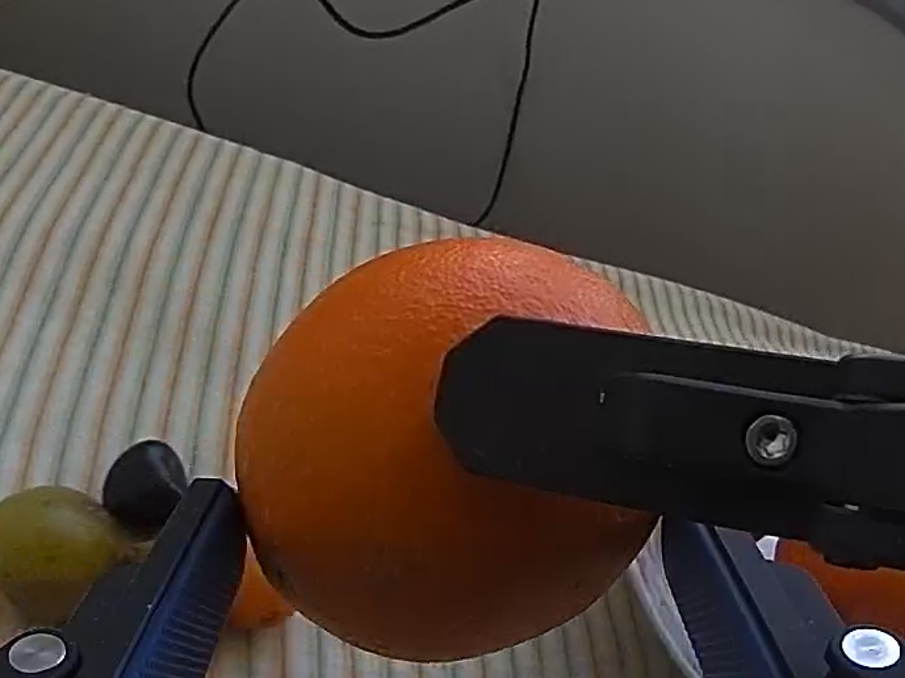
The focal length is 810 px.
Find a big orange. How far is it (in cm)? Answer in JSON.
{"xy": [409, 555], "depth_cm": 9.6}
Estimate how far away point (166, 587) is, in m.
0.09
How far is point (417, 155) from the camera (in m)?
0.57
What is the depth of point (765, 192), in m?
0.61
